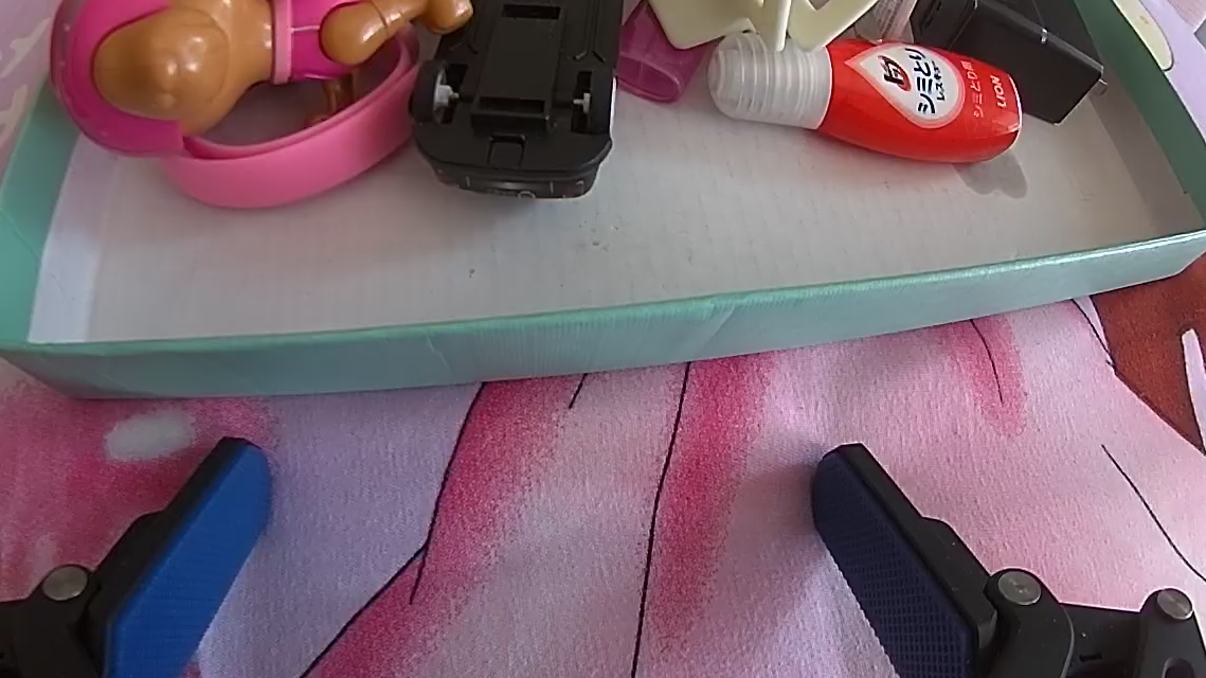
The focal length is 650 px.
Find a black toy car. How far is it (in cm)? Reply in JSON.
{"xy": [515, 93], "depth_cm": 10.6}
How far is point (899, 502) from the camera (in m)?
0.08
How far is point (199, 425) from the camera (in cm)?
10.7
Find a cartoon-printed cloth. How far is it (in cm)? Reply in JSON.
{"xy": [551, 629], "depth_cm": 9.2}
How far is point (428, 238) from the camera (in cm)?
12.4
